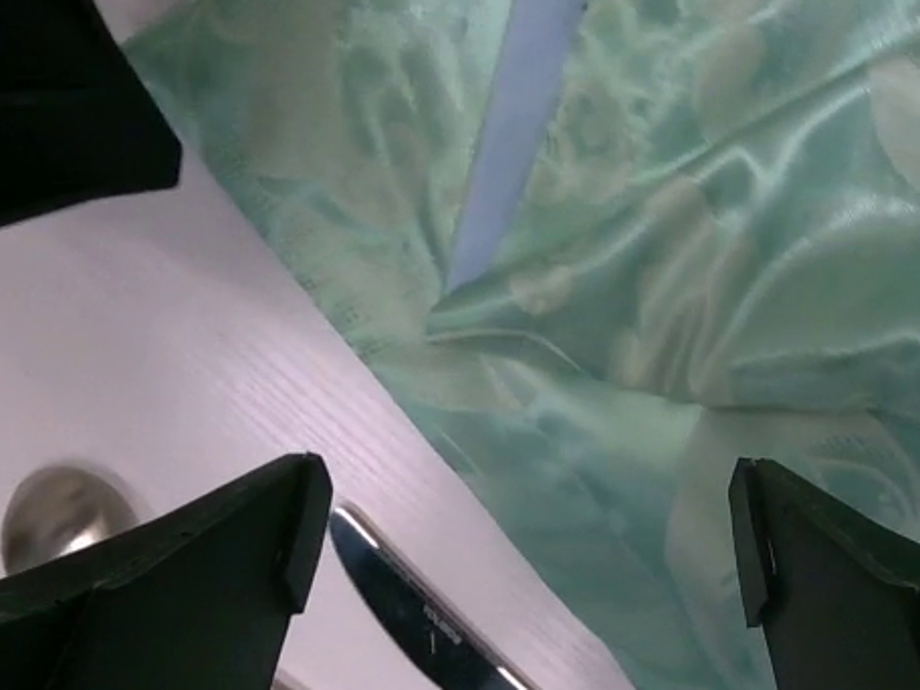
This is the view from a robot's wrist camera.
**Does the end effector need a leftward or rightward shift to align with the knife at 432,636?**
left

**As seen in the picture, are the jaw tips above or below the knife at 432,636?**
above

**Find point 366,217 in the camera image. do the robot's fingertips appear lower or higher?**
lower

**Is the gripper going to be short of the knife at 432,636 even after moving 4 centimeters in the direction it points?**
no

